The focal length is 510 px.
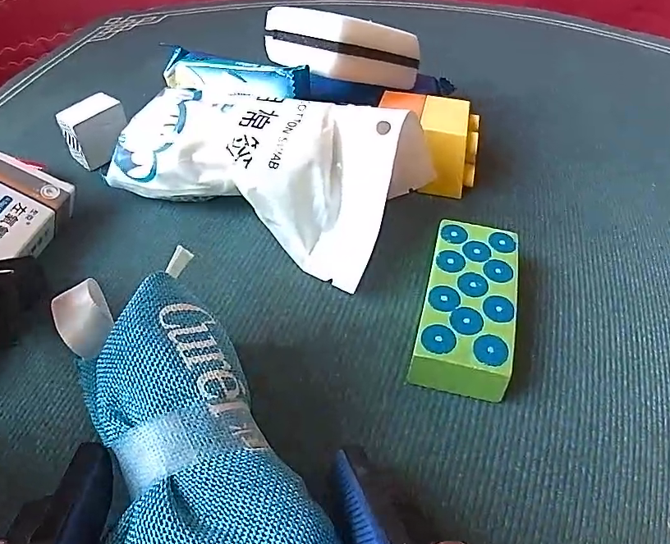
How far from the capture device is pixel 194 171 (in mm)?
189

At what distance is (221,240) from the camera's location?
197 mm

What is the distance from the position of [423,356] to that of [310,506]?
2.26 inches

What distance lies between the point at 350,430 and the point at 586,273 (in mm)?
110

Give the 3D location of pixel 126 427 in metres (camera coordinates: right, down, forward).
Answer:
(-0.045, 0.034, 0.102)

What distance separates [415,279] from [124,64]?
33.0 cm

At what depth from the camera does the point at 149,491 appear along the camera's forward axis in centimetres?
8.9

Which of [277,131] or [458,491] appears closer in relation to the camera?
[458,491]

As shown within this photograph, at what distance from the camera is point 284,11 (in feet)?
0.674

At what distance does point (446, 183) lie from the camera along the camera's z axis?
205 millimetres

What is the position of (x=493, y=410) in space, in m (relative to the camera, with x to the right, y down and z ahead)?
(0.047, 0.038, 0.138)

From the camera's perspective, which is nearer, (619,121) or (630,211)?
(630,211)

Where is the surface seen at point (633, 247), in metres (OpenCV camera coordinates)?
(0.126, -0.013, 0.186)

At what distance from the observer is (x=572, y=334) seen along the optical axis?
156 mm

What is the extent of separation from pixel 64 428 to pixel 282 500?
87 millimetres

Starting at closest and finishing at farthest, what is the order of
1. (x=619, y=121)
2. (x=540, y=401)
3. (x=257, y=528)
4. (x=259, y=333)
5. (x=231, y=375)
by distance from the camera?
(x=257, y=528) → (x=231, y=375) → (x=540, y=401) → (x=259, y=333) → (x=619, y=121)

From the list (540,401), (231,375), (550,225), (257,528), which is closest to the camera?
(257,528)

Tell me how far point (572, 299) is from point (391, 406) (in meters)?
0.080

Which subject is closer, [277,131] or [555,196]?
[277,131]

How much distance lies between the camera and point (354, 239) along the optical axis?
16.8 centimetres

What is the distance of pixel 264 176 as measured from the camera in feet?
0.573

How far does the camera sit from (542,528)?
0.111 m

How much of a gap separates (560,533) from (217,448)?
0.091 m
